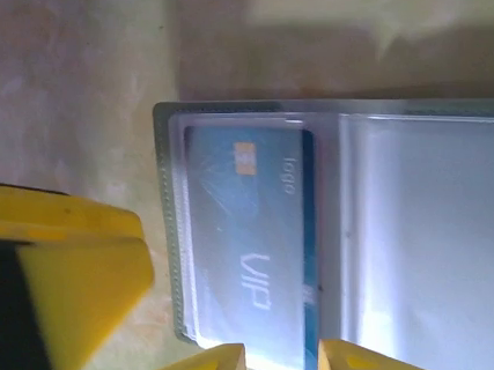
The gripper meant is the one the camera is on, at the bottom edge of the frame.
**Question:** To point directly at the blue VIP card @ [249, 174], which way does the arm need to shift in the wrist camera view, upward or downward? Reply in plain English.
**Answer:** Up.

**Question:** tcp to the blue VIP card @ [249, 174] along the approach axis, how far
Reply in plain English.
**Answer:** I'd say 7.0 cm.

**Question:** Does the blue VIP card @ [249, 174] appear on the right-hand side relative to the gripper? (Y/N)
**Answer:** N

